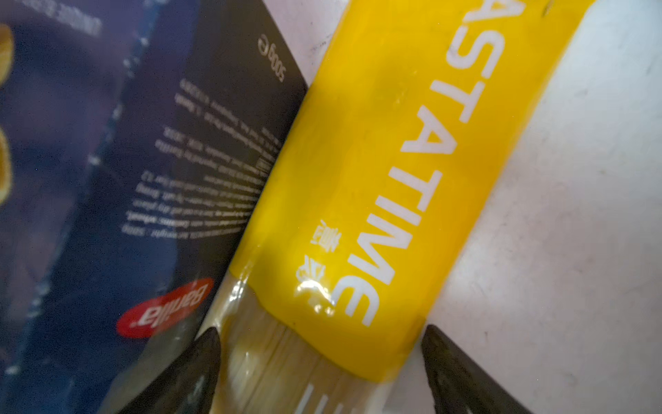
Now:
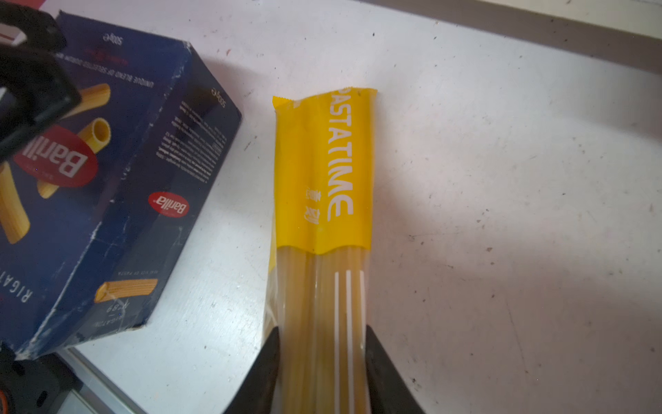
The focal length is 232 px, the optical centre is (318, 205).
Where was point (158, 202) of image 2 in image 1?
[144, 321]
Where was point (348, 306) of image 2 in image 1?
moved
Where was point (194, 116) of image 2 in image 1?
[218, 116]
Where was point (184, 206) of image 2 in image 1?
[204, 288]
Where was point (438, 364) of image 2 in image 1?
out of view
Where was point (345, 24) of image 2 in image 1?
out of view
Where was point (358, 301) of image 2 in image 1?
moved
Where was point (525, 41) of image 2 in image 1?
out of view
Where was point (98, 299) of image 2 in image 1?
out of view
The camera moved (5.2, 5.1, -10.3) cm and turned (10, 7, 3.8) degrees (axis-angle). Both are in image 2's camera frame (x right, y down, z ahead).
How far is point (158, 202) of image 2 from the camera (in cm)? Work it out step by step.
Match in image 1: (144, 321)
Lens distortion: small, but non-square pixels can throw off triangulation
Depth ≈ 16.2 cm
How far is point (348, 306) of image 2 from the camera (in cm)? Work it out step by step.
Match in image 1: it moved, so can't triangulate
Depth ≈ 8.9 cm
